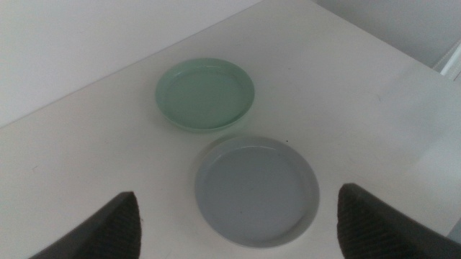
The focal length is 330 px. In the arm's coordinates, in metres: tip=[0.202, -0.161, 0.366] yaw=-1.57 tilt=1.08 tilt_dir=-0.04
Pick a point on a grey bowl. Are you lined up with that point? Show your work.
Grey bowl: pixel (256, 188)
Going straight down, the gripper lands: below the image
Error right in the image: about 0.057 m
Error up in the image: about 0.215 m
Image right, in the arm's axes = (cos(yaw), sin(yaw)) = (cos(-1.57), sin(-1.57)) = (0.001, -1.000)
Image up, in the arm's axes = (-sin(yaw), cos(yaw)) = (1.000, 0.001)
Move = error right * image right + error up * image up = 0.057 * (0.001, -1.000) + 0.215 * (1.000, 0.001) = (0.215, -0.057) m
Goal = tip + move = (0.202, -0.161) + (0.215, -0.057) = (0.417, -0.218) m
Length of the move = sqrt(0.215^2 + (-0.057)^2) = 0.222 m
Lined up (within 0.02 m)? 0.222 >= 0.02, so no
